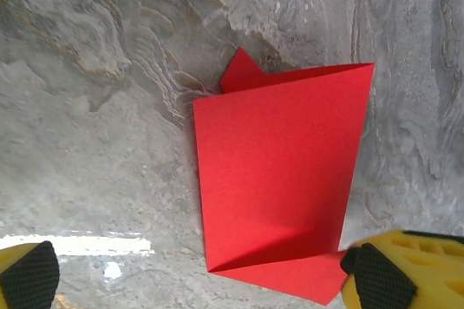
Going 5 centimeters along the direction the fingers point: short of the red paper at (278,137) still? (Y/N)
Answer: Y
Lining up with the red paper at (278,137) — what's the left/right and up/down move for the gripper, in cm? Digits only. Count right and up as positive.
Answer: 3.4, 0.2
